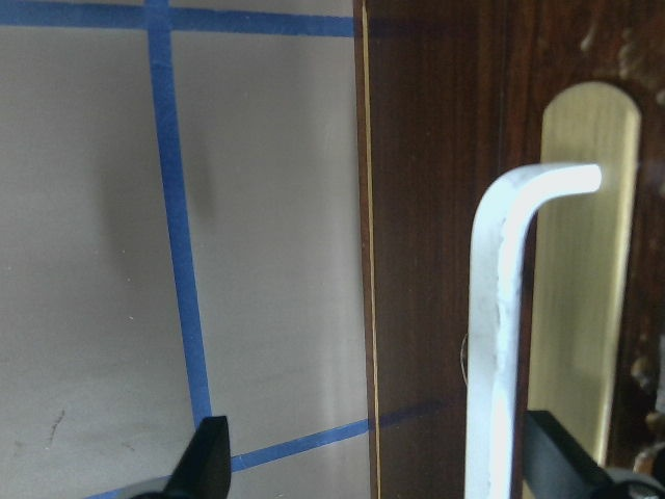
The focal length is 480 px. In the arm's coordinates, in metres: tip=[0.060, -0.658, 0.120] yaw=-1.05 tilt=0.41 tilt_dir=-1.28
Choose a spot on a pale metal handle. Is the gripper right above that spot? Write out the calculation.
Pale metal handle: at (499, 343)
Going straight down, the gripper lands at: (274, 314)
Gap right in the picture ≈ 0.022 m
Gap up in the picture ≈ 0.037 m (as if seen from straight overhead; perspective puts the point's pixel below the landing spot)
Picture right, in the arm's axes = (cos(yaw), sin(yaw)) = (cos(-1.05), sin(-1.05)) = (0.498, -0.867)
Picture up, in the arm's axes = (-sin(yaw), cos(yaw)) = (0.867, 0.498)
Move = gap right · picture right + gap up · picture up = 0.022 · (0.498, -0.867) + 0.037 · (0.867, 0.498) = (0.043, -0.001) m
New position = tip + move = (0.060, -0.658) + (0.043, -0.001) = (0.103, -0.659) m
Length of the move = √(0.043² + (-0.001)²) = 0.043 m
Lined up (within 0.02 m)? 0.043 ≥ 0.02, so no
